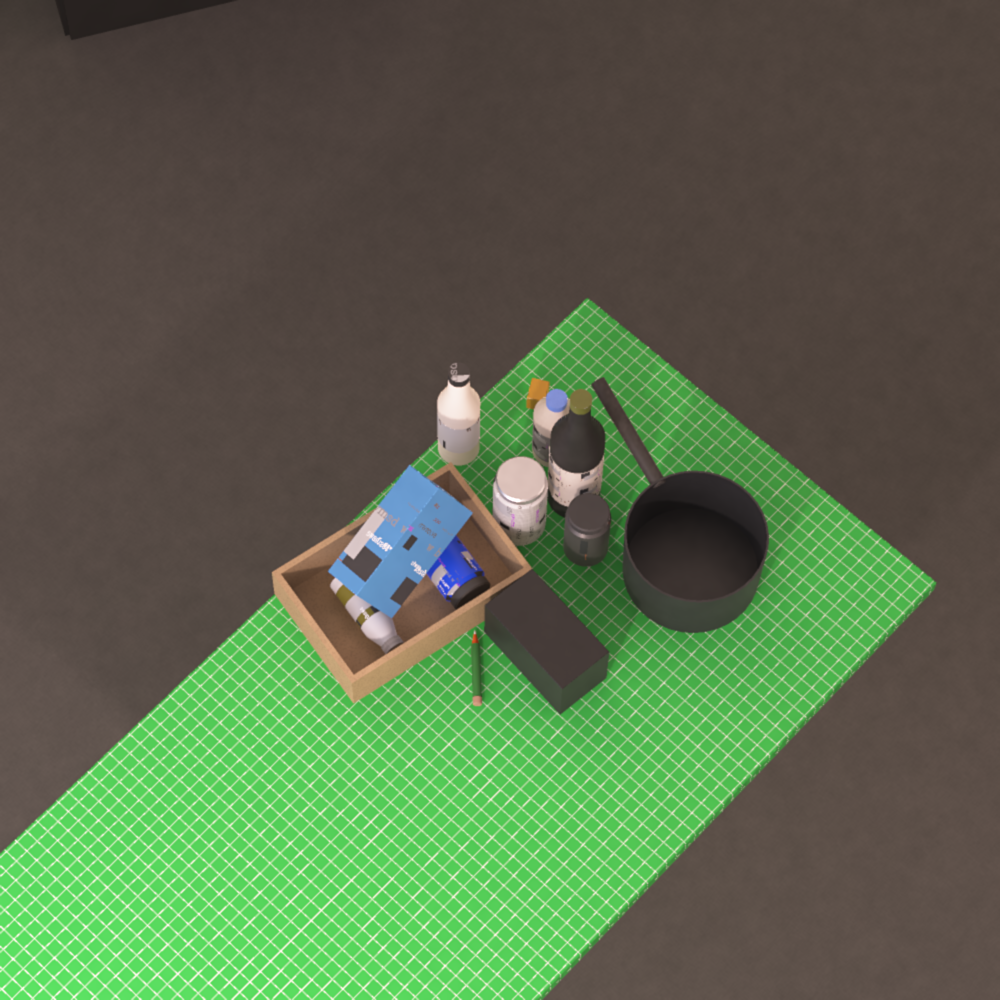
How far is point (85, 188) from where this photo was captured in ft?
18.82

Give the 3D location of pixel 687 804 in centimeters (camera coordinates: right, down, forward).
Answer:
(25.6, 41.5, 426.9)

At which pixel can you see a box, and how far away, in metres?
(400, 542), 4.234 metres

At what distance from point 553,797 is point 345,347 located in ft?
5.04

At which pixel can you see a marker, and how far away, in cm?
[476, 671], 433.4 cm

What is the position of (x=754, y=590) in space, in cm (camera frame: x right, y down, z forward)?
(35.4, 12.6, 435.9)

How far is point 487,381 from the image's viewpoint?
5.58 meters

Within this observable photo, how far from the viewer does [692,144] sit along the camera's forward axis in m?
5.79

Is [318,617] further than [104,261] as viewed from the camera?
No

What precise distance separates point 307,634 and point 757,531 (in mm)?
644

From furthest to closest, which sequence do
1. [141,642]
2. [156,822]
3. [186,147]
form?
[186,147] → [141,642] → [156,822]

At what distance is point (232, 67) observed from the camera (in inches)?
230.39

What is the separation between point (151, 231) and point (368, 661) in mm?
1593

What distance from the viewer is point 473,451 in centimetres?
446.1

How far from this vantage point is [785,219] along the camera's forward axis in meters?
5.73

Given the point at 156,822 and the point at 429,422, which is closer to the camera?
the point at 156,822

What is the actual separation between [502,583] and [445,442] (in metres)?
0.24

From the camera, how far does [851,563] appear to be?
442.5 centimetres

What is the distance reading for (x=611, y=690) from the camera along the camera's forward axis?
433.8 centimetres
